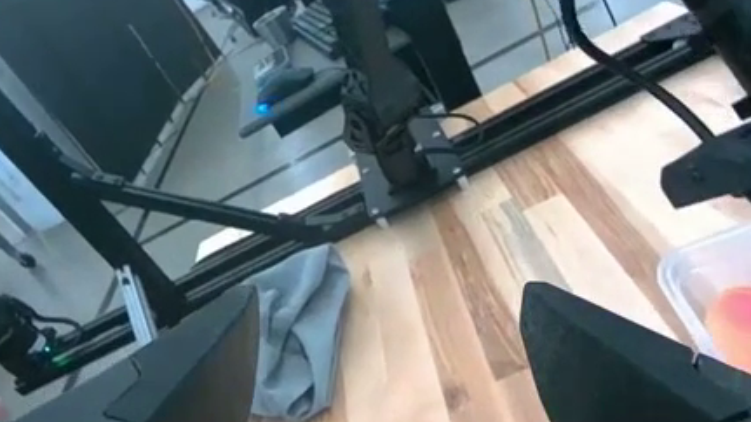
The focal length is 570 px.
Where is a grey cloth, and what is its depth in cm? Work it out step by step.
Pixel: (304, 285)
Edges: (297, 254), (304, 420)
Apparent size = √((304 - 297)² + (420 - 254)²) = 166 px
Real size ≈ 17.1 cm
Distance from the camera = focal length × real size / apparent size = 570 × 17.1 / 166 = 58.7 cm
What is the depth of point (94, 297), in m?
3.074
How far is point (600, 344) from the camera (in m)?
0.079
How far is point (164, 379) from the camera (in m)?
0.068
